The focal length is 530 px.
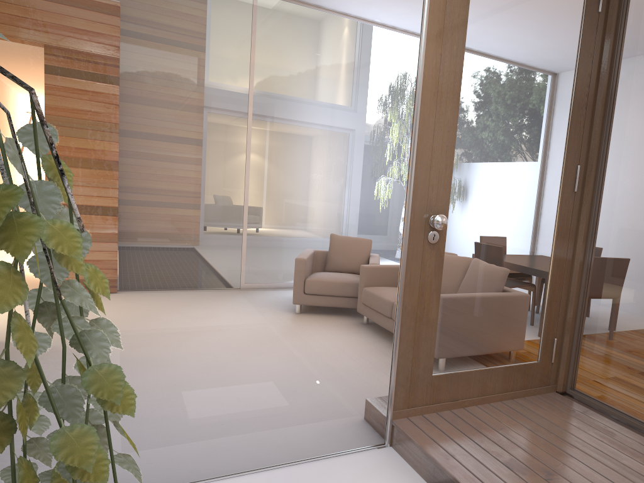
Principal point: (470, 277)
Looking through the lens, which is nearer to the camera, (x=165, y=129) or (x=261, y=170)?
(x=165, y=129)

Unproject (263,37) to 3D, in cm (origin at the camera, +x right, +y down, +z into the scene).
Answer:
(-79, -90, 198)

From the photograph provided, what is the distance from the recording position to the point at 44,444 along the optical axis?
1.08ft

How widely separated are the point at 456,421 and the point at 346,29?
72.5 inches

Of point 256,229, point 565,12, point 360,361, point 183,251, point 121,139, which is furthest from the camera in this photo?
point 565,12

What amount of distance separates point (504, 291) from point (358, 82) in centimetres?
127

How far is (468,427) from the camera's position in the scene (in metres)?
2.57

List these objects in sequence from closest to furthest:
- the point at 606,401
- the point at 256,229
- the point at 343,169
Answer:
the point at 256,229 → the point at 343,169 → the point at 606,401

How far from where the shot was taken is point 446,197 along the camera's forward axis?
2522 mm

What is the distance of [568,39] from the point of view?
2.77 metres

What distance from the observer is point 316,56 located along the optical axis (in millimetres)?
2090

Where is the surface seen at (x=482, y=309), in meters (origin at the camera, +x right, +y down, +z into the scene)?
(0.07, 0.17, 2.77)

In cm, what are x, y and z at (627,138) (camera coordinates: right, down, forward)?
(82, -74, 283)

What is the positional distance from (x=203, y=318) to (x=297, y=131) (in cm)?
81

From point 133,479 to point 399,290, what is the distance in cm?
126

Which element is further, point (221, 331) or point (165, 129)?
point (221, 331)

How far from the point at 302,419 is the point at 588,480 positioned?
1.26m

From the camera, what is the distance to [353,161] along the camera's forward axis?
225 cm

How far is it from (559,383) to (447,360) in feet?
2.68

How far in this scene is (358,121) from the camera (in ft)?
7.32

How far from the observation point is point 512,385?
2.98 metres

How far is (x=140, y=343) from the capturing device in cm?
193

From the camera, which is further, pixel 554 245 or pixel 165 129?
pixel 554 245
